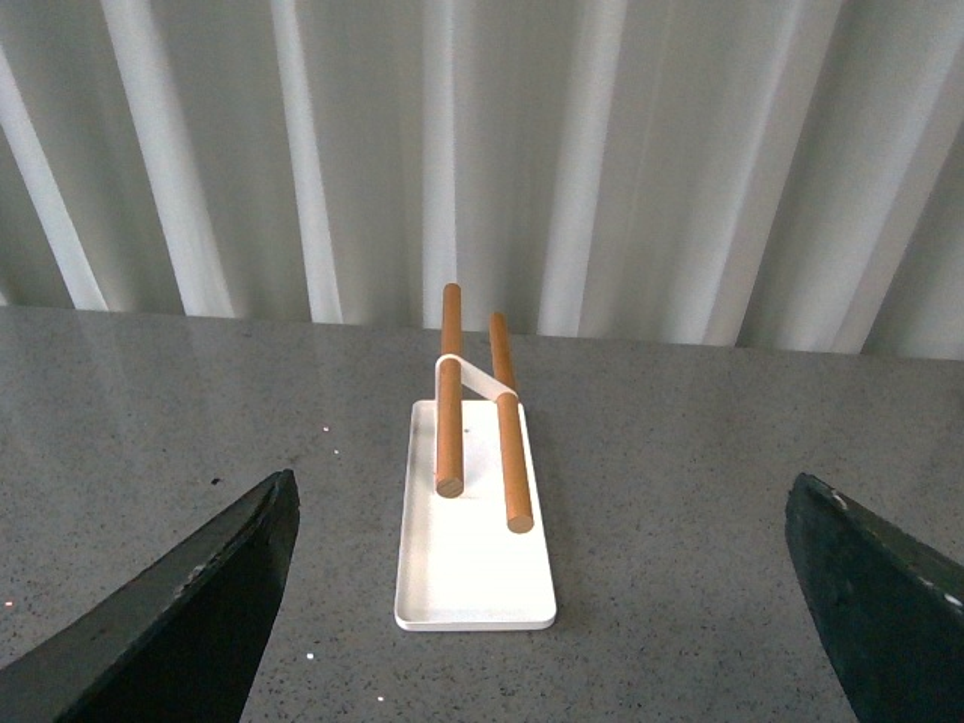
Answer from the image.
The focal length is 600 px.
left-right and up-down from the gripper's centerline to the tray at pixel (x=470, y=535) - left: 1.7 cm; down: 27.0 cm
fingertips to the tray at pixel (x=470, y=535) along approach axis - 25.9 cm
